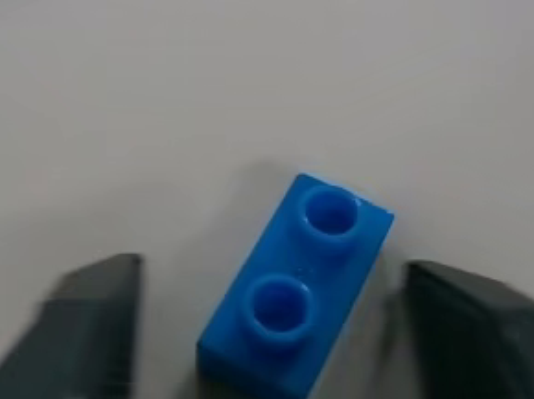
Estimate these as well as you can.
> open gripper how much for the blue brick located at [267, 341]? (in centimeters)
1.5 cm
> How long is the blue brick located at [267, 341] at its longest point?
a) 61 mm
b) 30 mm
b)
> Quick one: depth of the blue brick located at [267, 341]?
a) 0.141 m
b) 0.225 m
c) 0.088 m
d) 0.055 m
c)
